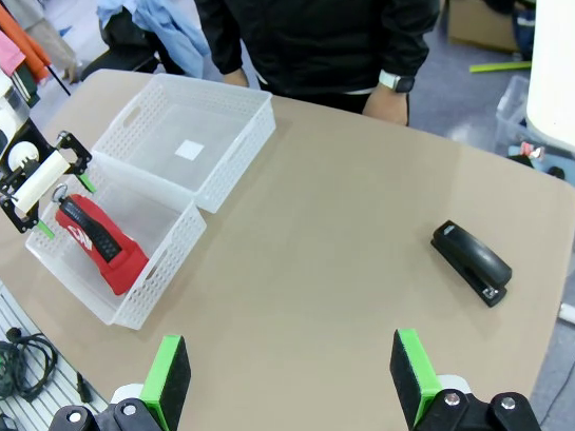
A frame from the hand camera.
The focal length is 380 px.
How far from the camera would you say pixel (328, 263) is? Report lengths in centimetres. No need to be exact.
51 centimetres.
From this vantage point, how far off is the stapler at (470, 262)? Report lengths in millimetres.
417 millimetres.
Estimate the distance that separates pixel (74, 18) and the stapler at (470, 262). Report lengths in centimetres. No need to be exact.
449 centimetres.
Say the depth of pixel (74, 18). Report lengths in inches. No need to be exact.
133 inches.
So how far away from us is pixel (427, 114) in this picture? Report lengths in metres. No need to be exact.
1.79 metres.
